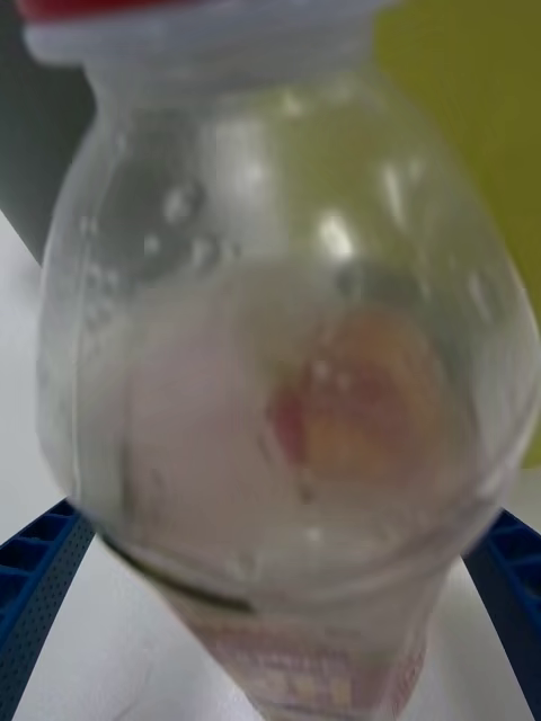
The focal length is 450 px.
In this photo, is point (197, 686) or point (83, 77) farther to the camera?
point (83, 77)

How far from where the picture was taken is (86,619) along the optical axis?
17.8cm

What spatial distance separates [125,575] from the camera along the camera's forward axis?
0.625ft

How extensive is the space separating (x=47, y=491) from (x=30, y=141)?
20.3 centimetres

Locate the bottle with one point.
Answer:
(282,372)

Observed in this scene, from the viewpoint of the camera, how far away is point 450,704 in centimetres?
14.7

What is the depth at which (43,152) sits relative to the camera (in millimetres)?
266

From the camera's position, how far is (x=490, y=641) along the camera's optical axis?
15.9cm

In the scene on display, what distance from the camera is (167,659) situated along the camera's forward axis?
0.165 meters

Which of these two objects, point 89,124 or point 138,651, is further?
point 89,124

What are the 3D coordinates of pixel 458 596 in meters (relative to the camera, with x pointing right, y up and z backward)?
(0.075, -0.091, -0.171)

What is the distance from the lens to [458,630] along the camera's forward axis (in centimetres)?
16.2

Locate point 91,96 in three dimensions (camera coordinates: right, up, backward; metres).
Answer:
(-0.099, 0.152, -0.249)

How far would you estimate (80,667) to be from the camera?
165 millimetres

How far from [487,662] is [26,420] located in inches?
10.31

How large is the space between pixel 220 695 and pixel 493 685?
0.309 ft

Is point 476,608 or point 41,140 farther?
point 41,140

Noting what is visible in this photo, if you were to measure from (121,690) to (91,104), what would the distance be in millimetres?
287
